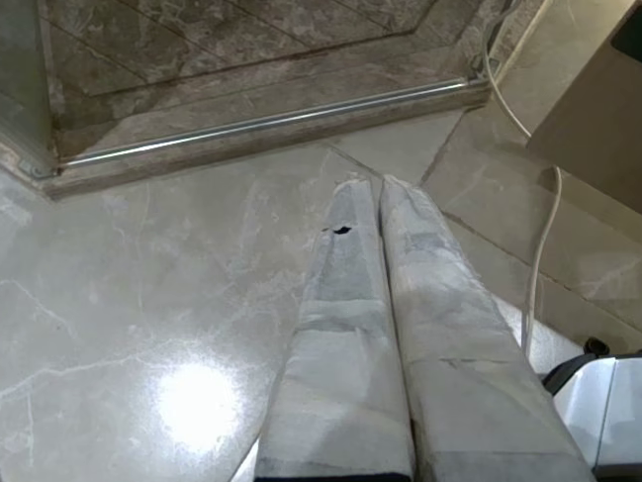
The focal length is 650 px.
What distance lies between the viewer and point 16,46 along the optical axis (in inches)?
30.52

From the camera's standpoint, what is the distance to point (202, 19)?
902 millimetres

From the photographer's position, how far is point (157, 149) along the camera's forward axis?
0.835 m

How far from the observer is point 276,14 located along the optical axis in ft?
2.958

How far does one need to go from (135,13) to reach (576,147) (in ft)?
2.086

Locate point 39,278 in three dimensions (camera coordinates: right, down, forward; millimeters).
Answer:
(-366, 49, 835)

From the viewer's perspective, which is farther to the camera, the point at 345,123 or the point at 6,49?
the point at 345,123

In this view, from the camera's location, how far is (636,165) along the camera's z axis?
0.564m

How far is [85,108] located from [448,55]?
49.8 cm

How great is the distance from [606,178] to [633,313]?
10.67 inches

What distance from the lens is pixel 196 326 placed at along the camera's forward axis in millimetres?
815

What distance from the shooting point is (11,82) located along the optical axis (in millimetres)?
716

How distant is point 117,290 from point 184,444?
0.696 feet

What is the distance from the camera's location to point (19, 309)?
0.826 m

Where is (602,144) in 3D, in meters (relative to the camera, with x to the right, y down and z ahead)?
(0.250, -0.086, 0.568)

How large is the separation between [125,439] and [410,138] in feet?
1.741

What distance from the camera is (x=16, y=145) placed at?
2.360ft

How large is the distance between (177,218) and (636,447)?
58.6cm

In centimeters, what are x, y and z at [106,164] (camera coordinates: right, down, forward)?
(-27.8, -9.9, 83.2)

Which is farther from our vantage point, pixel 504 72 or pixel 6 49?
pixel 504 72

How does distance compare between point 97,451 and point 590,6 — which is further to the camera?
point 590,6
